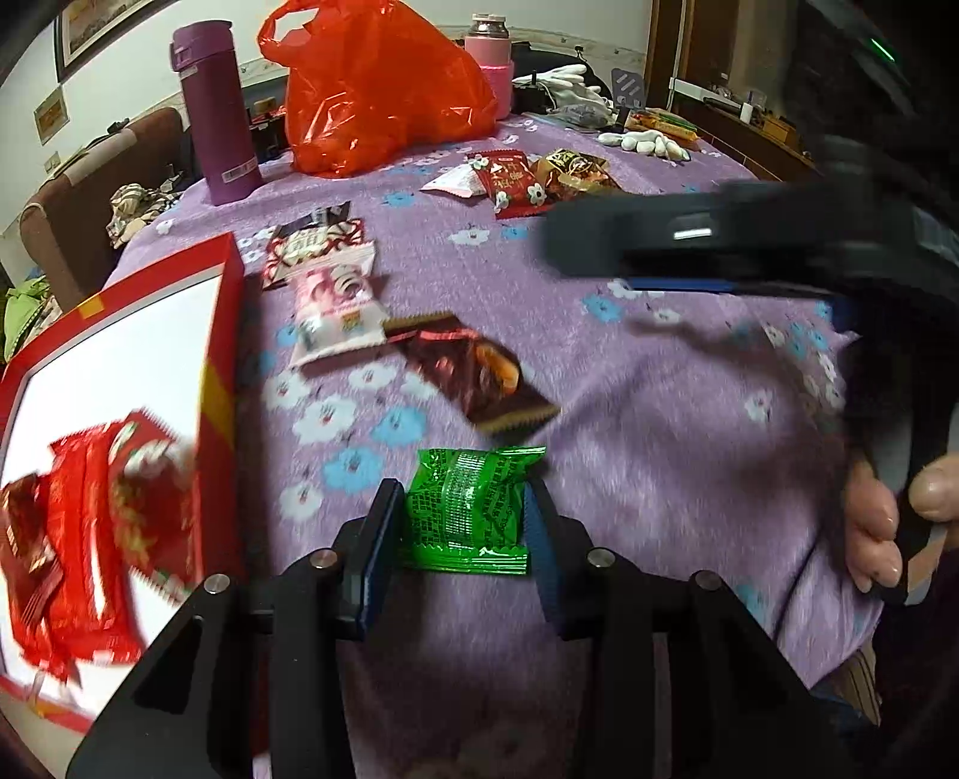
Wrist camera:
Toward which side of the frame must the purple flask be moved to get to the green snack packet at (464, 498)? Say left or right. right
Is a finger opening of 8 cm wide enough for the brown packet at (478, 374)? yes
Is the brown packet at (478, 374) closer to the camera or farther from it than the red packet at (514, 190)? closer
On the screen, which way vertically is the green snack packet at (464, 498) from the red packet at (514, 190)? Up or down? down
Horizontally in the image, is the purple flask on the left or the right of the red packet at (514, 190)? left
Is the brown packet at (478, 374) at a larger or smaller distance from the camera than the purple flask? Say farther or closer. closer
